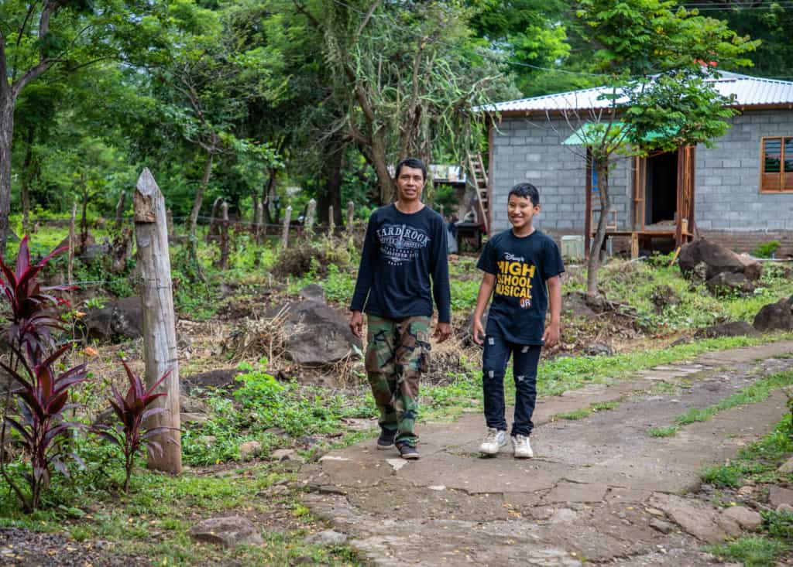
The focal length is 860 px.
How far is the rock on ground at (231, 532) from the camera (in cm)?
407.4
